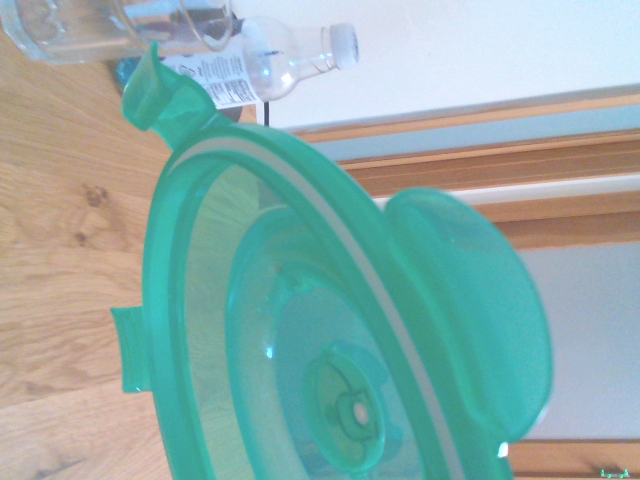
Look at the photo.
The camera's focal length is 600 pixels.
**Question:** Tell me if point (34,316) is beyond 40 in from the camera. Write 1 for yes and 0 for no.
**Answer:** 0

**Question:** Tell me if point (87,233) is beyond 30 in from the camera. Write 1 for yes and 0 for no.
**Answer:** 0

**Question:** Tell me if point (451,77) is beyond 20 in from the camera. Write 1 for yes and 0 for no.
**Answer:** 1

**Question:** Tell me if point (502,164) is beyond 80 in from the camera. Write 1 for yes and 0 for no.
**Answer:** 0

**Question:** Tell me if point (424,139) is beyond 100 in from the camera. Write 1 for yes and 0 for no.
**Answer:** 0

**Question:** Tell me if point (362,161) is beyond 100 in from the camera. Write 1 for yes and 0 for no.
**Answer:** 0

